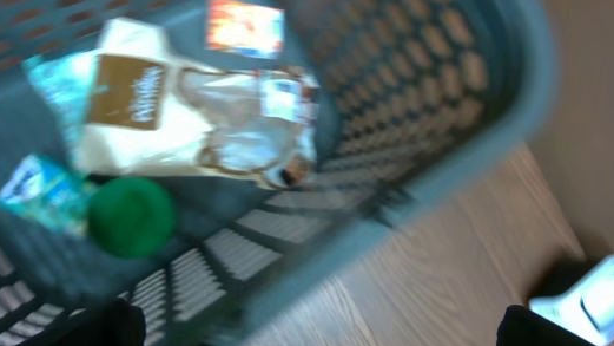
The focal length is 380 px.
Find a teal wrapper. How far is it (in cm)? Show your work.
Location: (46, 195)
Edges: (38, 222), (62, 168)
Span in the image = √((62 - 38)² + (222 - 168)²) = 59 px
Real span ≈ 5.1 cm
Distance from the camera = focal length × real span / span in the image = 380 × 5.1 / 59 = 32.8 cm
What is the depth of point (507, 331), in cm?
9.3
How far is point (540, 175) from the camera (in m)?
0.610
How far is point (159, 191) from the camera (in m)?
0.316
